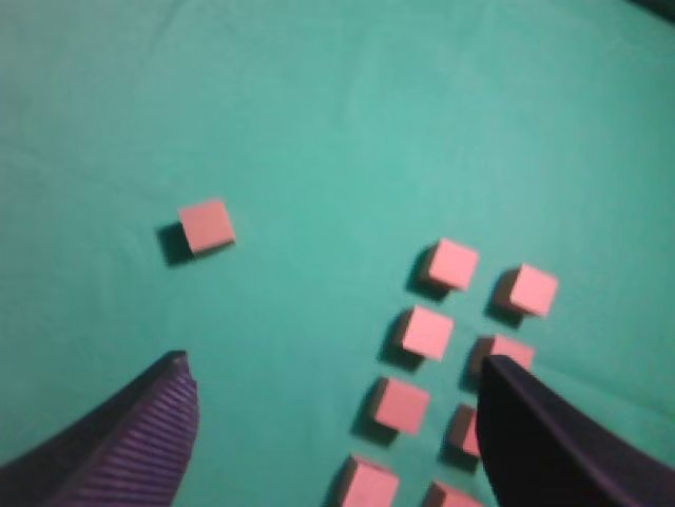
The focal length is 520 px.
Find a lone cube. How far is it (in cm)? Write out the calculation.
Pixel: (205, 227)
Edges: (199, 203), (214, 249)
Size in the image = √((214 - 199)² + (249 - 203)²) = 48 px
Physical size ≈ 3.2 cm
Depth = focal length · physical size / size in the image = 520 · 3.2 / 48 = 34.7 cm
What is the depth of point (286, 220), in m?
0.384
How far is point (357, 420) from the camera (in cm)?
37.0
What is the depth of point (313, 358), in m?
0.372
